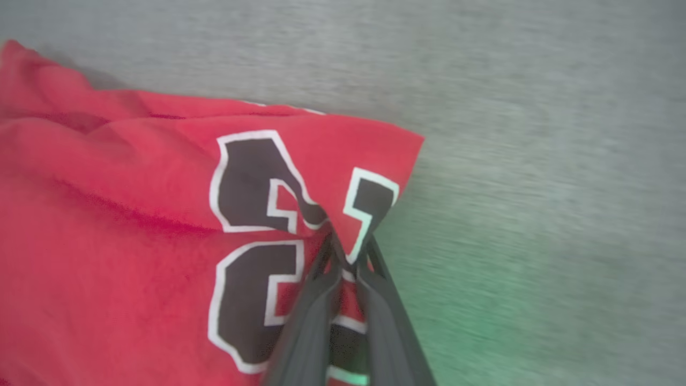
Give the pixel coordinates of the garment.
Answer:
[134,214]

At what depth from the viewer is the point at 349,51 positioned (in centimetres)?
12.7

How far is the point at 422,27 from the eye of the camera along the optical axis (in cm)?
12.4

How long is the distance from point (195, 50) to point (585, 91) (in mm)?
191

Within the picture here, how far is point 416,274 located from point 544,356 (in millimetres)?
64

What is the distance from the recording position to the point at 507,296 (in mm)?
112

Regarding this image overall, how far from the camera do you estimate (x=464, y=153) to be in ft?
0.384

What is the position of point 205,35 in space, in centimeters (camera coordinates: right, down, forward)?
(-7.4, -8.4, 13.8)

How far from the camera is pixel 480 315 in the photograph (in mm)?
113

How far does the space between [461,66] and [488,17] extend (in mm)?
28

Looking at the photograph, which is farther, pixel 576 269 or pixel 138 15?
pixel 138 15

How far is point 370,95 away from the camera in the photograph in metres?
0.124

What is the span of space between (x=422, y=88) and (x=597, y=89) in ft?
0.255

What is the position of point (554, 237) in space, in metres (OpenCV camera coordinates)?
(0.090, 0.019, 0.111)

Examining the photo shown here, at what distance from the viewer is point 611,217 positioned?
0.108m

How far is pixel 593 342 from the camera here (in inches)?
4.19
